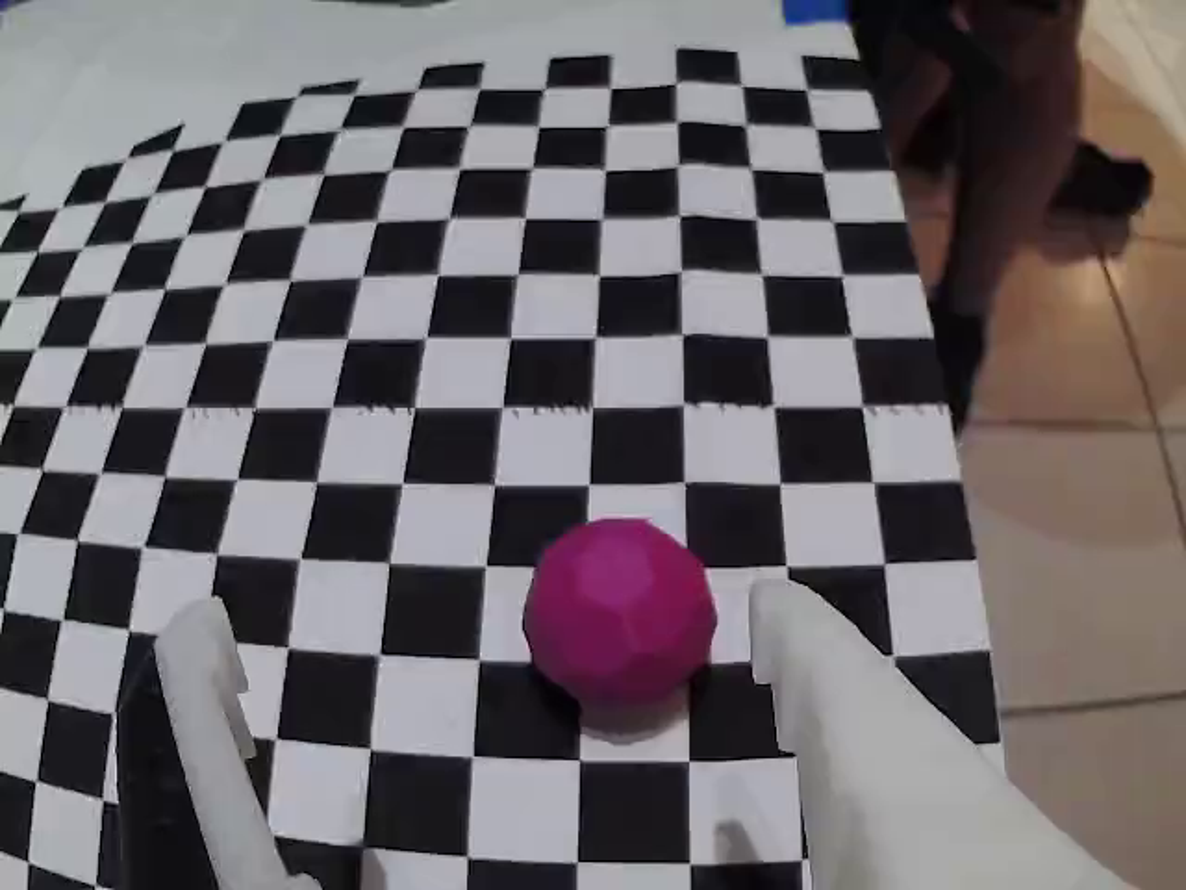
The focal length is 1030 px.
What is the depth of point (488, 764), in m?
0.179
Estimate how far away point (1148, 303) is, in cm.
131.2
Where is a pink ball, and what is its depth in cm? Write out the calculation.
Position in the image: (619, 620)
Endpoints: (525, 612), (714, 612)
Size in pixels = 714 - 525 = 189 px
Real size ≈ 3.2 cm
Depth = focal length · real size / size in pixels = 1030 · 3.2 / 189 = 17.4 cm
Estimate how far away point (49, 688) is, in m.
0.179
